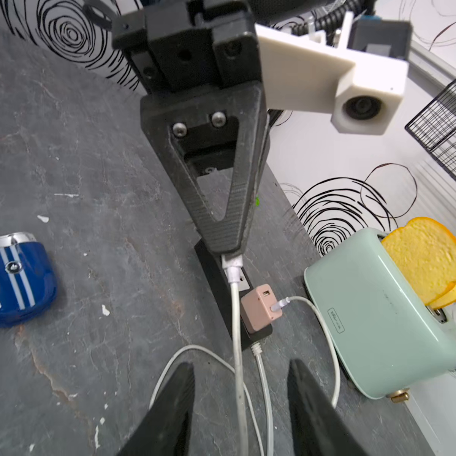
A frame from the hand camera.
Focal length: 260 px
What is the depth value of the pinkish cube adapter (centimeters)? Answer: About 30.3 cm.
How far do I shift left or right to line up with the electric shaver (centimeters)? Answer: Left: 18.6 cm.
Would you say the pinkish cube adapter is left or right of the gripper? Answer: Right.
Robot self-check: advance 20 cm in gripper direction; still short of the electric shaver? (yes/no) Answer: No.
